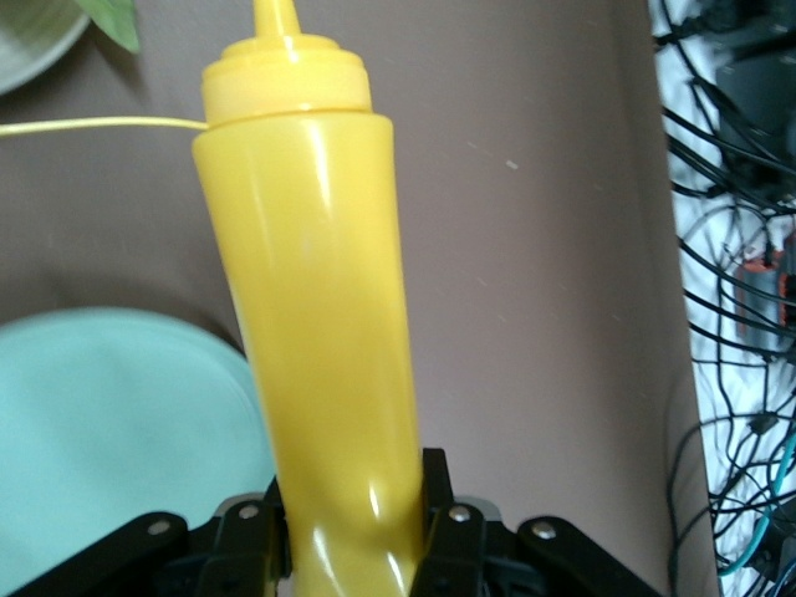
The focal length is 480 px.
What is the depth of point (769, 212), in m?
0.45
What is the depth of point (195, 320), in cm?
28.0
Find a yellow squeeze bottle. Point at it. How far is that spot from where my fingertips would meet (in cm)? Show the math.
Where the fingertips would meet: at (369, 475), depth ~ 16.4 cm
Yellow squeeze bottle: at (294, 152), depth ~ 8.3 cm
Forward = object depth - fingertip depth = 8.3 - 16.4 = -8.1 cm
Right of the fingertips ~ -0.8 cm
Down from the fingertips ~ -8.5 cm
Distance = sqrt(forward**2 + right**2 + down**2) = sqrt((-8.1)**2 + (-0.8)**2 + (-8.5)**2) = 11.8 cm
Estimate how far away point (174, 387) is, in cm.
27.8
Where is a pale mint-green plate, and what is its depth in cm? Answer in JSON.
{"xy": [131, 417], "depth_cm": 27.3}
